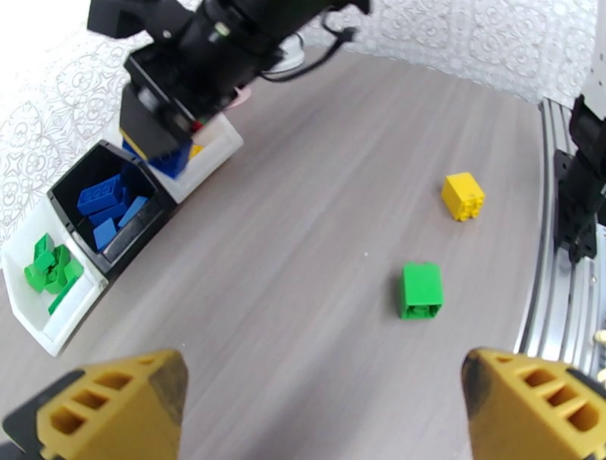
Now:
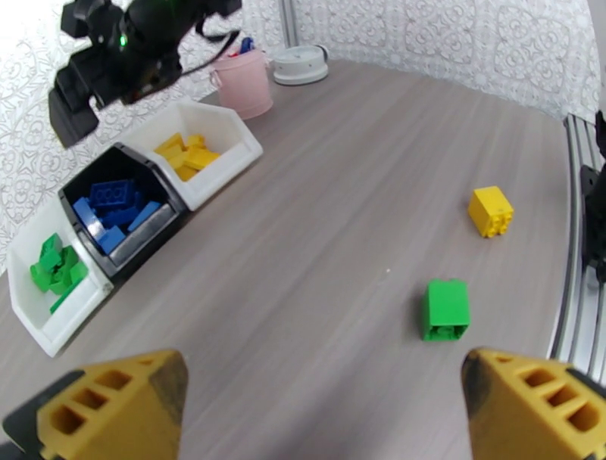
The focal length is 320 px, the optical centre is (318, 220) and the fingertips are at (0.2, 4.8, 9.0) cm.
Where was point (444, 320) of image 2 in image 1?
[419, 300]
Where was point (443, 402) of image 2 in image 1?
[421, 377]
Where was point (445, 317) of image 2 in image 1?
[420, 297]
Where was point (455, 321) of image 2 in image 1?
[430, 301]
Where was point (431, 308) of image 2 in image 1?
[407, 289]
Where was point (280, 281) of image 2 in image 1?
[266, 267]
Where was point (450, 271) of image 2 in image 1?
[425, 253]
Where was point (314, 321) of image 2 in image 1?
[299, 304]
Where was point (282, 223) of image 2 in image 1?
[264, 212]
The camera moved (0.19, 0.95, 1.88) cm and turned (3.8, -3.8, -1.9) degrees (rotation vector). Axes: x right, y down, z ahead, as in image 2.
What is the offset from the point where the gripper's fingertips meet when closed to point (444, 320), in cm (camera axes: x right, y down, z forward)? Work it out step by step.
Match in image 1: (419, 300)
Lens distortion: small
Without the rotation = (419, 300) rotated by (-3.8, 3.8, 1.9) degrees = (442, 329)
Parallax in y = 329 - 320 = 9 px, too small to triangulate
Estimated depth ≈ 20.7 cm
Right of the camera ≈ 9.1 cm
Down from the camera ≈ 7.2 cm
Offset = (right, down, depth) - fingertips = (9.1, 7.2, 20.7) - (0.2, 4.8, 9.0) = (8.9, 2.4, 11.7) cm
Would closing now pinch that exact spot? no
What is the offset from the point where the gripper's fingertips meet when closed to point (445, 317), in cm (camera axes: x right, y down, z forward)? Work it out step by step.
Match in image 1: (420, 297)
Lens distortion: small
Without the rotation = (420, 297) rotated by (-3.8, 3.8, 1.9) degrees = (443, 326)
Parallax in y = 326 - 317 = 9 px, too small to triangulate
Estimated depth ≈ 20.9 cm
Right of the camera ≈ 9.2 cm
Down from the camera ≈ 7.1 cm
Offset = (right, down, depth) - fingertips = (9.2, 7.1, 20.9) - (0.2, 4.8, 9.0) = (9.0, 2.3, 11.9) cm
Would closing now pinch that exact spot? no
